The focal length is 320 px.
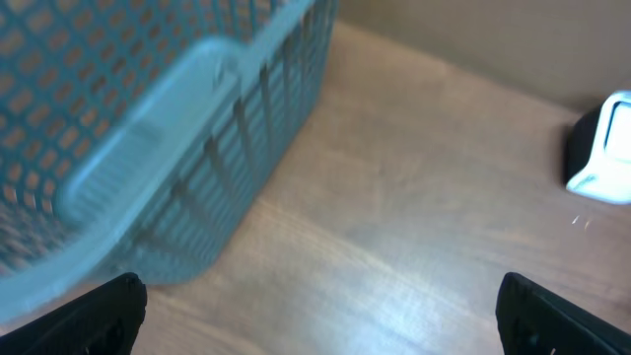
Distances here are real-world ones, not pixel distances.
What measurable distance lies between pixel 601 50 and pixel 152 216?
60.3 centimetres

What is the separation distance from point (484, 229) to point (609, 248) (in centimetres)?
17.2

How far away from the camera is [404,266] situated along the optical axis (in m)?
0.42

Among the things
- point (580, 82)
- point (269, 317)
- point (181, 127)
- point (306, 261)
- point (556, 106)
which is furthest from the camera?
point (556, 106)

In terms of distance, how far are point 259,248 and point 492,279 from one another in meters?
0.30

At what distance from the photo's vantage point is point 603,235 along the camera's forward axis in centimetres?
44.3

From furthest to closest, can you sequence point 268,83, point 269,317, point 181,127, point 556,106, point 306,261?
point 556,106, point 306,261, point 269,317, point 268,83, point 181,127

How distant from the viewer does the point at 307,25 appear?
280mm

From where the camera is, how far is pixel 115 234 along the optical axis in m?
0.14

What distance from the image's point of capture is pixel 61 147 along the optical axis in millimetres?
392

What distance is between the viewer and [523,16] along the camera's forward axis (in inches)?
18.40

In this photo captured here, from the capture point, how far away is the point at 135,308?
0.09 meters

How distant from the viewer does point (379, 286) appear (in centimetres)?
40.5

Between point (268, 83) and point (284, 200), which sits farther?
point (284, 200)

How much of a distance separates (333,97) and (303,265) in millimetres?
278

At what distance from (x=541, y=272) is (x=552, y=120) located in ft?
0.86

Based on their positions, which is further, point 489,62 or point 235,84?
point 489,62

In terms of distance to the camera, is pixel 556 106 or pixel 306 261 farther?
pixel 556 106

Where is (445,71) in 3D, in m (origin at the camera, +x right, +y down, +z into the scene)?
(0.229, -0.190, 0.566)

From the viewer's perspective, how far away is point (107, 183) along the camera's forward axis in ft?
1.38

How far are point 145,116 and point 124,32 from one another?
0.377 feet

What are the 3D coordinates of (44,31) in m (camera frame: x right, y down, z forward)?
(-0.282, -0.153, 0.329)

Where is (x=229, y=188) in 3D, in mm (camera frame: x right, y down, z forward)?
(-80, 10, 296)
